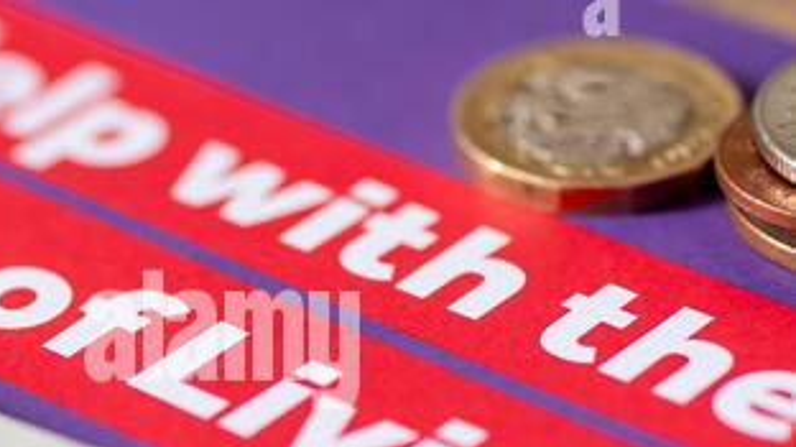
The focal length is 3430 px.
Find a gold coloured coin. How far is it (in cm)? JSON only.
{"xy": [593, 123], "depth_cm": 27.9}
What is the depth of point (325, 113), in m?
0.289
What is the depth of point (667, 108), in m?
0.280
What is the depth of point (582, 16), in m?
0.301
